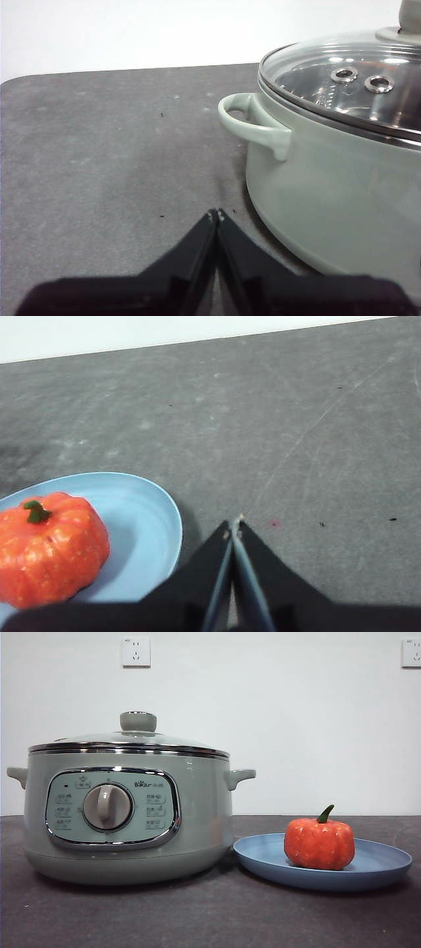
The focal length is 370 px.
closest to cam between point (406, 530) and the blue plate located at (147, 525)?
Answer:
Point (406, 530)
What's the distance from my viewpoint to point (359, 380)?
Answer:
About 477 millimeters
How far does point (373, 399) lie from the point of view of this shot?
Answer:
About 429 millimeters
Tell me how far it is between point (406, 530) and the blue plate located at (147, 525).
Answer:
About 199 millimeters
Please give distance of point (115, 517) from point (359, 380).
Answer:
About 350 millimeters
More than 110 millimeters between the camera and point (27, 508)?
Answer:
Yep
Checking: how far is point (58, 350) from my camera right now?
Answer:
About 777 millimeters
